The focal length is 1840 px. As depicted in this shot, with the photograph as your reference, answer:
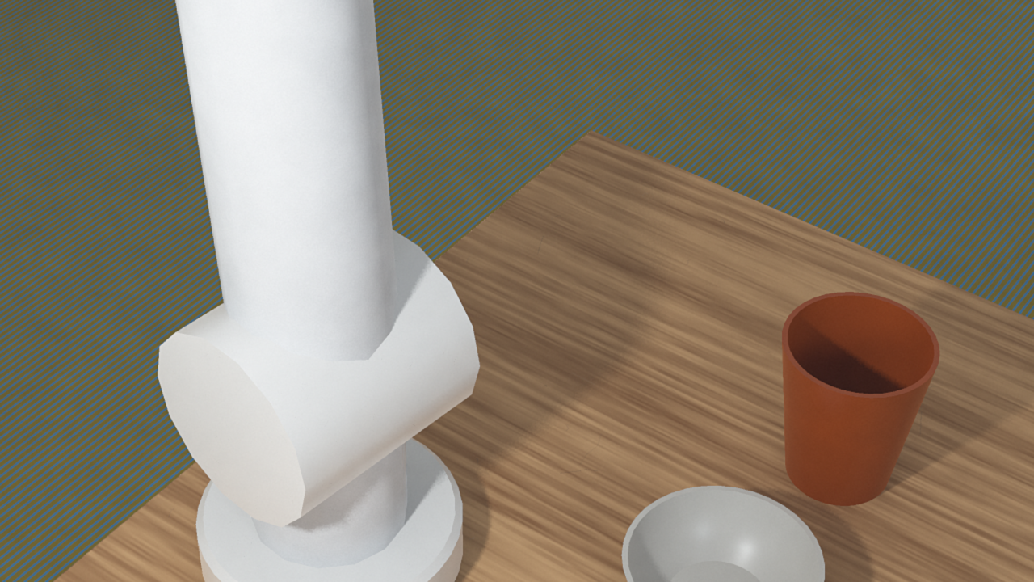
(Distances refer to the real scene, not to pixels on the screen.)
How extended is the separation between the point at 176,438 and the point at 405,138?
0.694 m

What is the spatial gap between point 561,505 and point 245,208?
308mm

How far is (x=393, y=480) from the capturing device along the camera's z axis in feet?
3.074

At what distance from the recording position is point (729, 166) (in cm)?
277.2

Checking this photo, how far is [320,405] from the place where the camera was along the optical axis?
0.850 m

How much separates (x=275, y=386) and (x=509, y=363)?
0.296m

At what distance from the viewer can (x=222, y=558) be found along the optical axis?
950 mm

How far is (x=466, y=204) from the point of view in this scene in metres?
2.691

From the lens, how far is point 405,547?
3.144ft

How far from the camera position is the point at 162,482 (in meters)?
2.262

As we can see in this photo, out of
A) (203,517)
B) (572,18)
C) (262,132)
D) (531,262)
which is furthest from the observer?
(572,18)

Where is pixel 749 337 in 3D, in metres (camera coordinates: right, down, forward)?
(0.143, 0.029, 1.138)

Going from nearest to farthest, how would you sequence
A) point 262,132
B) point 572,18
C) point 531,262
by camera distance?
1. point 262,132
2. point 531,262
3. point 572,18

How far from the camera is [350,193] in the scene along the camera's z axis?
0.808 meters

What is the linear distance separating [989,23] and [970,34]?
0.164ft

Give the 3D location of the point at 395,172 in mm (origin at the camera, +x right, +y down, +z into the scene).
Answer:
(-181, -176, 2746)

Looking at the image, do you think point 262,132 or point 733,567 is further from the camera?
point 733,567

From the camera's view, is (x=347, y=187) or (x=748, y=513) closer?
(x=347, y=187)

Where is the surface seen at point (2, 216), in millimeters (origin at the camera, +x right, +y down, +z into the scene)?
(-740, -107, 2651)

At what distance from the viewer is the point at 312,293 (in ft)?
2.726

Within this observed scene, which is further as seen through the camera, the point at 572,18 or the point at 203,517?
the point at 572,18

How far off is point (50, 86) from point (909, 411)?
85.51 inches

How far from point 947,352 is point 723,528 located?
22.2 centimetres
